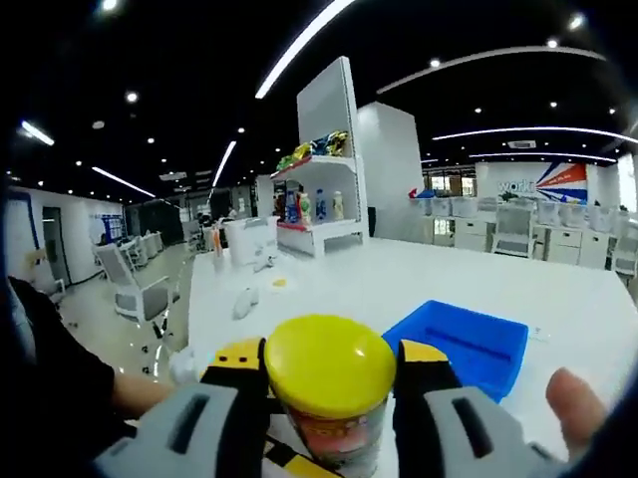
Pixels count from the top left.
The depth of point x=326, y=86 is 1.26 metres.
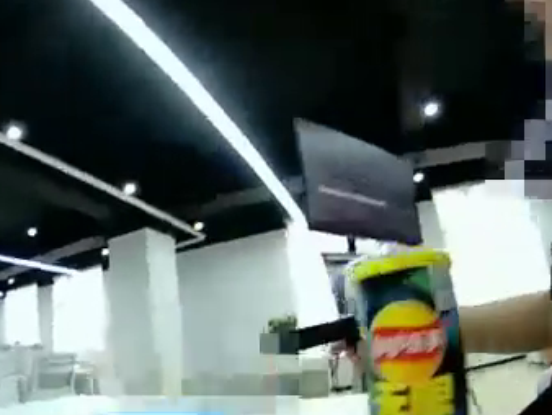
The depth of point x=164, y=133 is 3.14 metres.
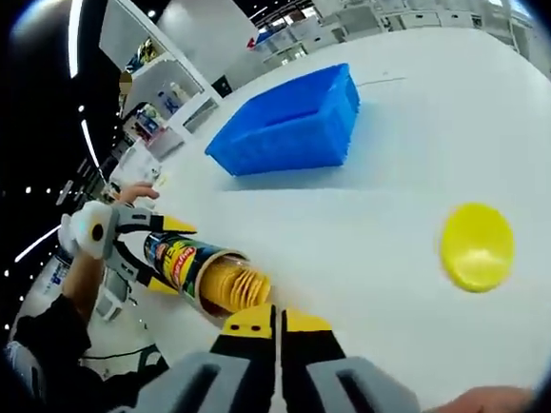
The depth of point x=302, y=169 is 0.27 metres.
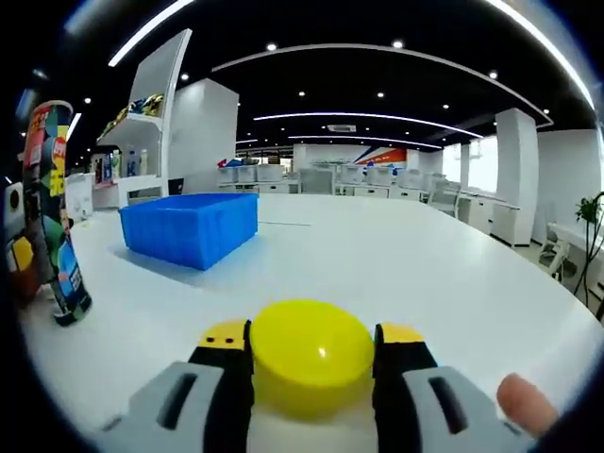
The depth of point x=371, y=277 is 0.21 metres.
